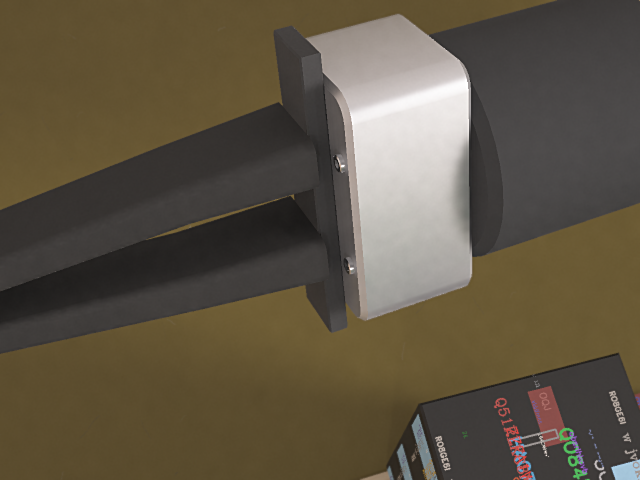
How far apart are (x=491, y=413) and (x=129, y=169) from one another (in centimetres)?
13.3

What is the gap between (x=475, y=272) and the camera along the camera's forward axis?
1.561ft

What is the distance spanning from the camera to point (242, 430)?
44.9 cm

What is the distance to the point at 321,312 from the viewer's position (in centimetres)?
31.5

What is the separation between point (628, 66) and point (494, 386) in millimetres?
105

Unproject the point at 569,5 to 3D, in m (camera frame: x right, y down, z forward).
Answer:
(0.072, -0.068, 0.299)

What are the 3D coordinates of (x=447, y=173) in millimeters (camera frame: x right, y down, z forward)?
(35, -18, 280)

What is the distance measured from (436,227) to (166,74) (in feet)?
0.85

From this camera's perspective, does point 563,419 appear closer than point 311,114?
No

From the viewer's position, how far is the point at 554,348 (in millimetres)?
464

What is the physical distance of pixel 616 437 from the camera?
0.32 metres

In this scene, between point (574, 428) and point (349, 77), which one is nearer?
point (349, 77)

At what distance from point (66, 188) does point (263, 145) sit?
2.10 inches

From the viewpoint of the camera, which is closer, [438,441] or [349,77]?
[349,77]

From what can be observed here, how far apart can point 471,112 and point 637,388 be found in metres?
0.23

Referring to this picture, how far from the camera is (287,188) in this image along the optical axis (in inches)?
10.72

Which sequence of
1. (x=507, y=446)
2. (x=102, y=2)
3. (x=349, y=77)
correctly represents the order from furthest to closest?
(x=102, y=2) > (x=507, y=446) > (x=349, y=77)

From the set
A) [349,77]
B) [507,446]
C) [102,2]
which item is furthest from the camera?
[102,2]

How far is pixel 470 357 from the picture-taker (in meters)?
0.46

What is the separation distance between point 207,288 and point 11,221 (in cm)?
5.4

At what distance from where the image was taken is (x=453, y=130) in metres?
0.27

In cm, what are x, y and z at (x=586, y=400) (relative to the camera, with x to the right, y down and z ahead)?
(8.2, 5.0, 31.9)

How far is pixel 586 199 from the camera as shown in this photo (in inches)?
11.51
